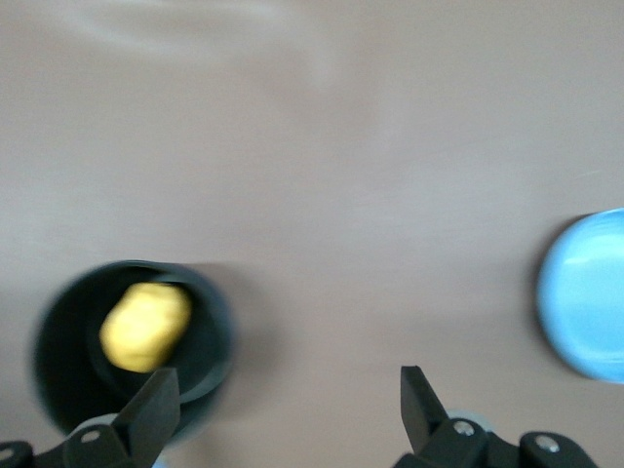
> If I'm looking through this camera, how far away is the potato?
35.9 cm
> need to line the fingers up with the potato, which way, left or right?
Left
